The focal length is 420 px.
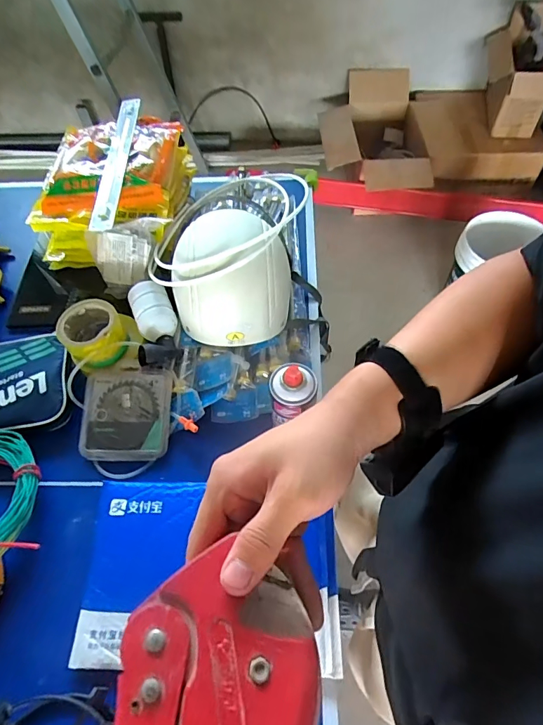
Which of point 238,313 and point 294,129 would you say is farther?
point 294,129

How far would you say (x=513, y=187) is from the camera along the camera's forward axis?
84.02 inches

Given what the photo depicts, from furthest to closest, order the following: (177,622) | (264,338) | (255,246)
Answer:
(264,338) > (255,246) > (177,622)

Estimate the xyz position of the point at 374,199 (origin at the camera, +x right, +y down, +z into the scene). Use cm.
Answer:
(47.8, -75.9, 197.5)

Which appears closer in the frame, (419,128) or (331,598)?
(331,598)

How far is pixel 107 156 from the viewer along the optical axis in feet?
2.66

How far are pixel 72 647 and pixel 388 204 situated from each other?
1.99 metres

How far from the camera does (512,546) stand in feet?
0.84

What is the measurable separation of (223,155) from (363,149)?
28.41 inches

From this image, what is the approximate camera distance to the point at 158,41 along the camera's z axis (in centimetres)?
192.3

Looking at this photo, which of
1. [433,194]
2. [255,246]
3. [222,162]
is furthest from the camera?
[222,162]

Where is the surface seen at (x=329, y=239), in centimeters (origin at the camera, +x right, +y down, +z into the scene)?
(28.0, -59.3, 205.5)

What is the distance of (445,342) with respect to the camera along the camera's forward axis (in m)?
0.32

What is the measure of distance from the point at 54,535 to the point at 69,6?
1439 millimetres

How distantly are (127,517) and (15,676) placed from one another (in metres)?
0.23

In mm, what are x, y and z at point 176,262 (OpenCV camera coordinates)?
(-156, -164, 696)

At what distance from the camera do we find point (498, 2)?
6.790ft

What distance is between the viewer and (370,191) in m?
1.91

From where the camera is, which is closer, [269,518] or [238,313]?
[269,518]

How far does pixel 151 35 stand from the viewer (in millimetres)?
1893

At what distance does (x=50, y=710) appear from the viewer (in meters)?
0.51

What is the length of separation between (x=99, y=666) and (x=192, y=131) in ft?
7.47

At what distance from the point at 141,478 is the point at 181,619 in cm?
47.0
